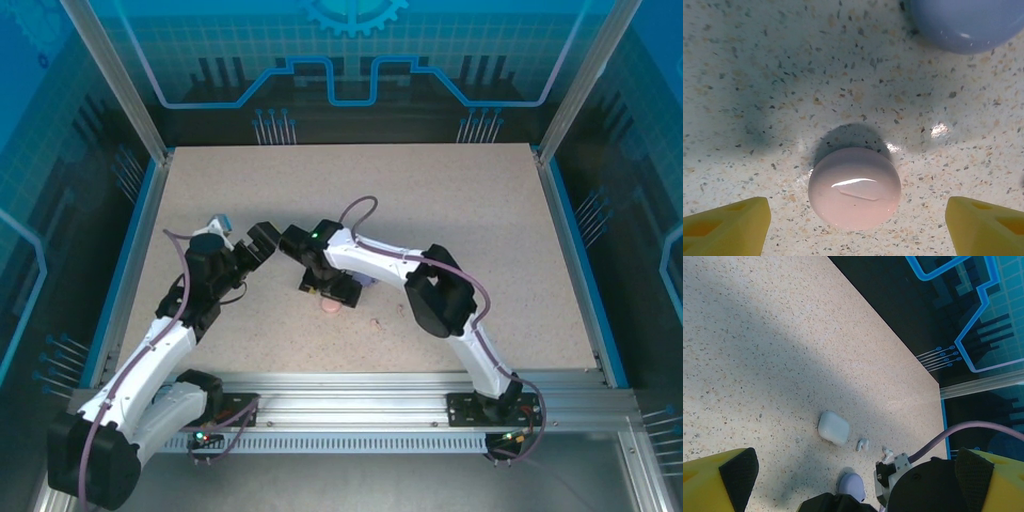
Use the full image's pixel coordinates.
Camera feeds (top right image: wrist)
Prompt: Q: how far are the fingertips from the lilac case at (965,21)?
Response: about 8.5 centimeters

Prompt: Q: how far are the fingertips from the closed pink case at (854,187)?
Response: about 1.2 centimeters

